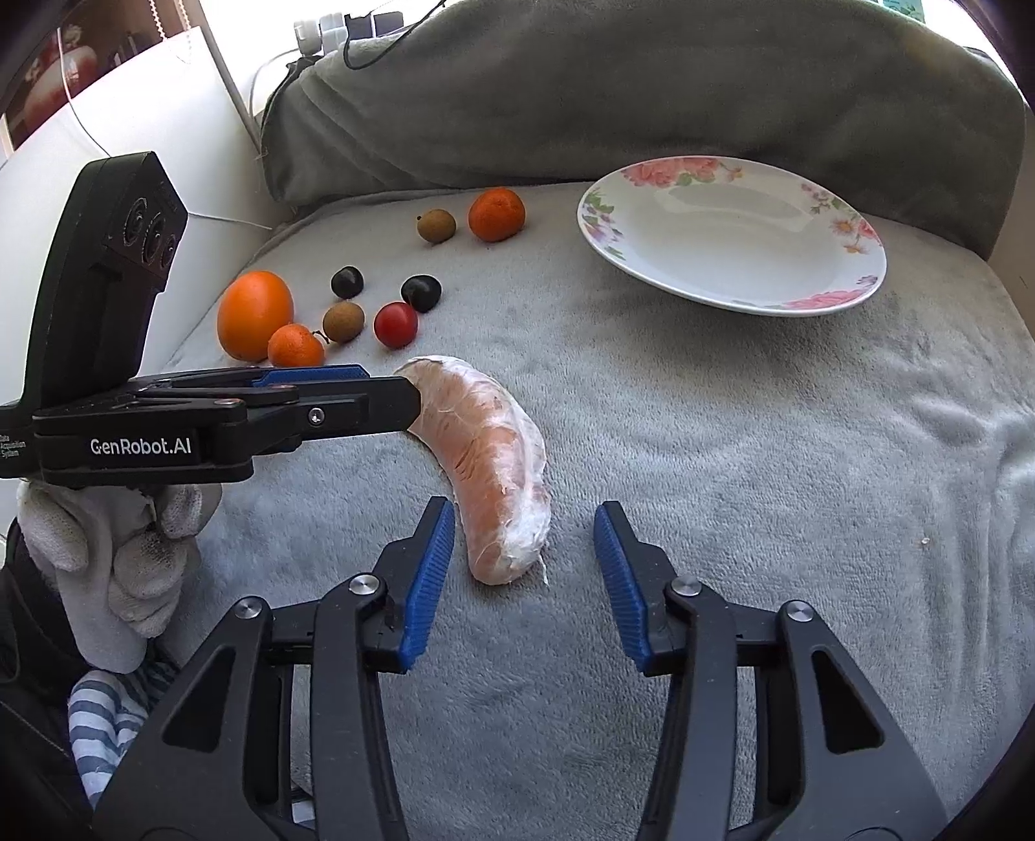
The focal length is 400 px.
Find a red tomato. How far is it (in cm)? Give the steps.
Position in the image: (396, 319)
Edges: (395, 302), (395, 349)
Span in pixels = 349 - 302 = 47 px
Physical span: about 2.6 cm
Depth = focal length * physical span / span in pixels = 400 * 2.6 / 47 = 22.1 cm
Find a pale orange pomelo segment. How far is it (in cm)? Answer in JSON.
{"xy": [483, 439], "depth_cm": 13.2}
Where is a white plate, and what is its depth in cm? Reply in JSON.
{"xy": [738, 235], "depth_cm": 20.1}
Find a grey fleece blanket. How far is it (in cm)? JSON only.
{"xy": [849, 462], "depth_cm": 10.9}
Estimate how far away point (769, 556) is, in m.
0.102
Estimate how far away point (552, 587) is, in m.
0.116
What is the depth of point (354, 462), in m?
0.167
